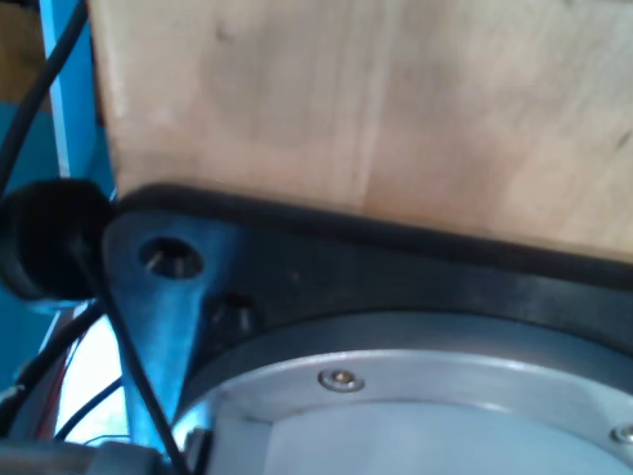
Q1. What's the depth to pixel (616, 251) in cm?
A1. 13.3 centimetres.

Q2. What's the depth to pixel (270, 0) in cm?
A2. 10.8 centimetres.

Q3. What's the depth to pixel (184, 34) in cm?
A3. 11.3 centimetres.

Q4. What's the depth to pixel (582, 84) in cm?
A4. 11.1 centimetres.

